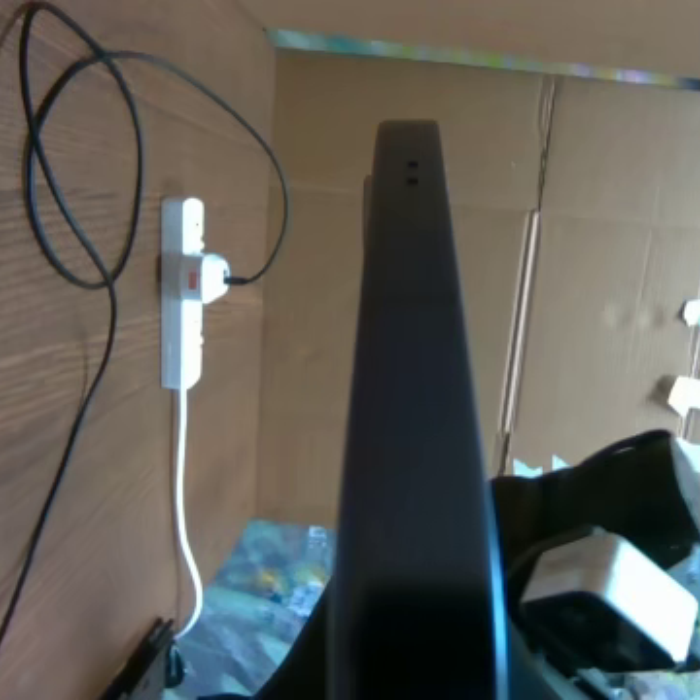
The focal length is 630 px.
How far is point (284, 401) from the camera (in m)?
1.114
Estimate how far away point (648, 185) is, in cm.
101.7
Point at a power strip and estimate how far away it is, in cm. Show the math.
Location: (191, 269)
Endpoints: (192, 386), (196, 199)
Size in the image = √((196 − 192)² + (386 − 199)²) = 187 px
True size ≈ 20.6 cm
Distance = focal length × true size ÷ size in the image = 630 × 20.6 ÷ 187 = 69.4 cm
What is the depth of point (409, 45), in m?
0.971
